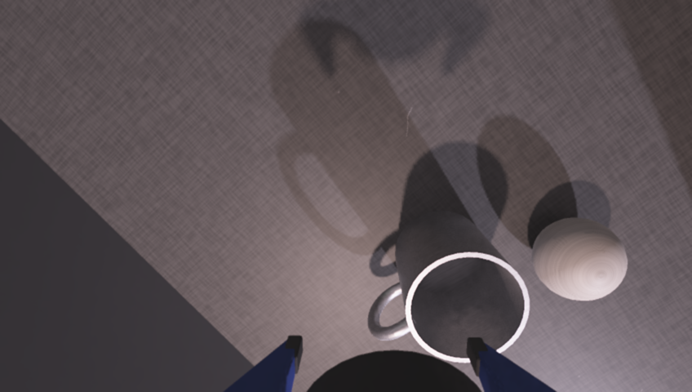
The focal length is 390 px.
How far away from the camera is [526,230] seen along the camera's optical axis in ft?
1.138

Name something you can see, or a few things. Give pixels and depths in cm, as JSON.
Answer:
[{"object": "ball", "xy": [579, 259], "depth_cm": 28.7}, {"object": "mug", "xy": [452, 288], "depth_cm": 35.9}]

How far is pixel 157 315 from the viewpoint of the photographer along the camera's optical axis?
1.095 metres

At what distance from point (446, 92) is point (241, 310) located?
280 millimetres

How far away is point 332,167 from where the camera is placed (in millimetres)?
342

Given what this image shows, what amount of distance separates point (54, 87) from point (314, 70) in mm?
230

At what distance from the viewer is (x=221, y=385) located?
1.140 meters

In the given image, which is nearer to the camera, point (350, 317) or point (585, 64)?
point (585, 64)

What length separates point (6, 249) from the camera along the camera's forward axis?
1.069 metres

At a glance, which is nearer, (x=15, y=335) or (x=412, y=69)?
(x=412, y=69)

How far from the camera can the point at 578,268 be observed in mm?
287

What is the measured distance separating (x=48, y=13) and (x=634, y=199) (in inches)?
20.63

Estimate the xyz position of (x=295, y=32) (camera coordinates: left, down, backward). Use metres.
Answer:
(0.041, -0.134, -0.317)

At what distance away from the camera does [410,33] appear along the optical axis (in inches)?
12.32

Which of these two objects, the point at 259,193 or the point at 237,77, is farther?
the point at 259,193

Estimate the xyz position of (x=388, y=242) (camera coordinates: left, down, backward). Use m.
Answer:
(-0.039, 0.043, -0.356)

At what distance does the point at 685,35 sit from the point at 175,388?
4.418ft

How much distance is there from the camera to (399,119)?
32.9 cm
